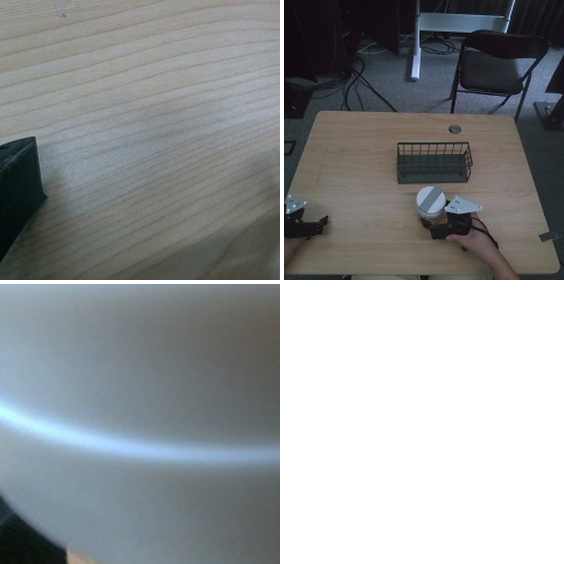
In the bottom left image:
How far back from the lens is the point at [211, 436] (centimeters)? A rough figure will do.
I'd say 4 centimeters.

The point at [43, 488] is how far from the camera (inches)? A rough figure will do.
The point at [43, 488] sits about 2 inches away.

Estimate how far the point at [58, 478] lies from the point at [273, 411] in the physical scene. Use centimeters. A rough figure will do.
approx 2 centimeters

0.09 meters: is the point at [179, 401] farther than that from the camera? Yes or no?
no

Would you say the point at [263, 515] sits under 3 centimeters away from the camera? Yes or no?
no

